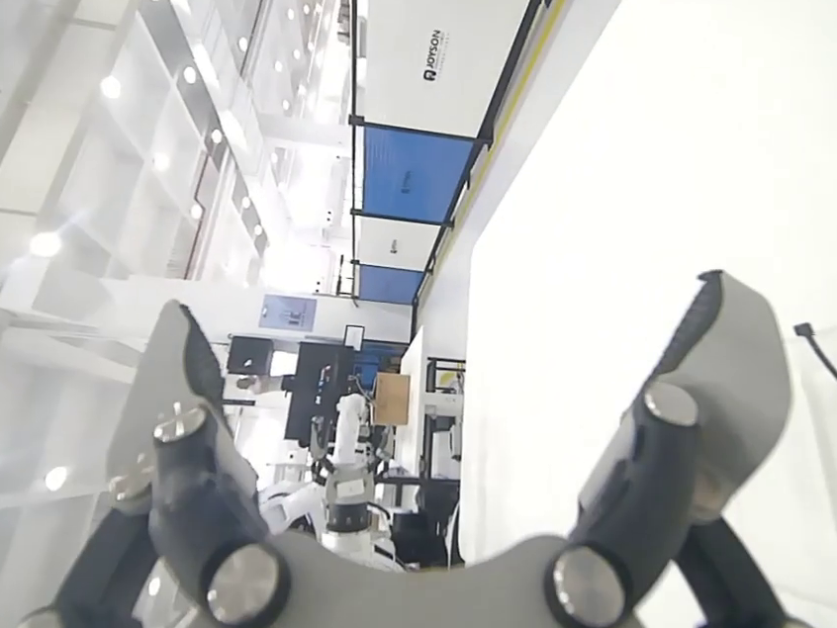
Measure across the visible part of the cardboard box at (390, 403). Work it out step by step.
True size ≈ 22.6 cm
Endpoints: (389, 424), (393, 374)
Size in the image = √((393 - 389)² + (424 - 374)²) = 50 px
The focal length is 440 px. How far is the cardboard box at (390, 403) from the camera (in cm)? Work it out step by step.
Depth = focal length · true size / size in the image = 440 · 22.6 / 50 = 198.9 cm
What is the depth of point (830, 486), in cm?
19.2
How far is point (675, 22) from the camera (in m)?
0.340
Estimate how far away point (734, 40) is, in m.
0.276
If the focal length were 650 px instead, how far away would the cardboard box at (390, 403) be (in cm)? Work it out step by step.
Depth = focal length · true size / size in the image = 650 · 22.6 / 50 = 293.8 cm
